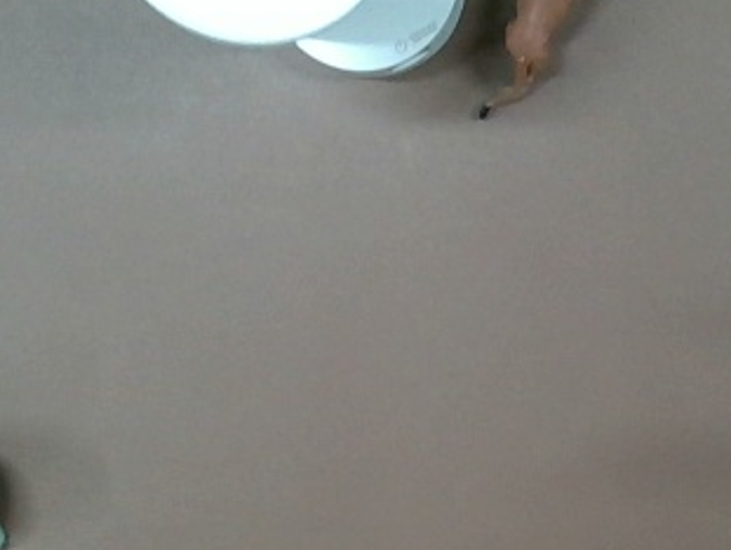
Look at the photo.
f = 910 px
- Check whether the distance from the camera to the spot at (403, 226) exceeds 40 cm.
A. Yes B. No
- A.
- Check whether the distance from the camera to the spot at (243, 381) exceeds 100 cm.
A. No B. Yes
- A.
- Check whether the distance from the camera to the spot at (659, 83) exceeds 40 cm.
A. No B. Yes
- B.
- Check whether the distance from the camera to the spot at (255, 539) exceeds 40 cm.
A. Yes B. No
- A.
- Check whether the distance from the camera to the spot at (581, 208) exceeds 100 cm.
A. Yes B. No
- B.
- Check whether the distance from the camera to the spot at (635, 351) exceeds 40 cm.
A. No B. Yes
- B.
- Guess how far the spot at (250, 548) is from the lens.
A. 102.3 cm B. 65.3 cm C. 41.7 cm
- B.
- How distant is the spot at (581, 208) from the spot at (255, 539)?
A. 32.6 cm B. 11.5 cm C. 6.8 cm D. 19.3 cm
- A.
